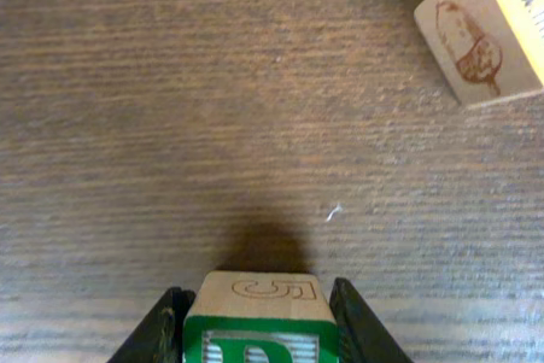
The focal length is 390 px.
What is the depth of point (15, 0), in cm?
10.8
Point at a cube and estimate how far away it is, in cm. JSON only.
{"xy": [258, 329], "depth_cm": 7.4}
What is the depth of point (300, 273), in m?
0.11
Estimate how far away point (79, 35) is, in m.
0.11
